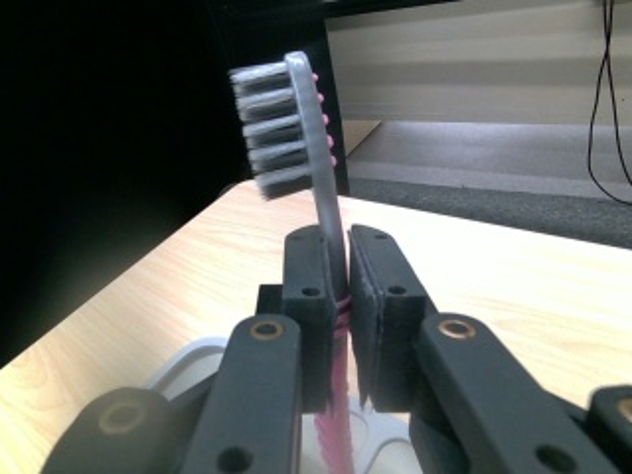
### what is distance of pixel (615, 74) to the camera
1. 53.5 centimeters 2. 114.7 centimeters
2. 114.7 centimeters

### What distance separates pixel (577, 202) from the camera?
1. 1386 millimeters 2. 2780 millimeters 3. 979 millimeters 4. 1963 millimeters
1. 1386 millimeters

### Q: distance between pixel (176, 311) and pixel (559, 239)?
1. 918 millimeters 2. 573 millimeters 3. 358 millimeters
3. 358 millimeters

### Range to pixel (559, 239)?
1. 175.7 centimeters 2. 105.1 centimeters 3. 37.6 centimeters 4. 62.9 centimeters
3. 37.6 centimeters

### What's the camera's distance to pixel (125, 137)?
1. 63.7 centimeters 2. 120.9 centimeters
2. 120.9 centimeters

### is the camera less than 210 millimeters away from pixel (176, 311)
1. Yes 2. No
2. No

